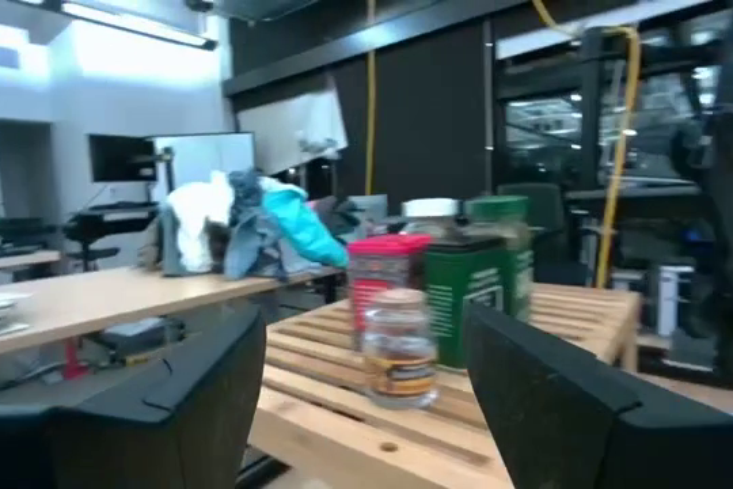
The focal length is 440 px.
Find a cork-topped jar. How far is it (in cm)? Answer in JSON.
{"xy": [398, 351], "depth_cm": 23.7}
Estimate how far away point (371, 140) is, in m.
3.459
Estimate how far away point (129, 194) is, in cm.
321.4
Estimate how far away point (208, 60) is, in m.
3.905
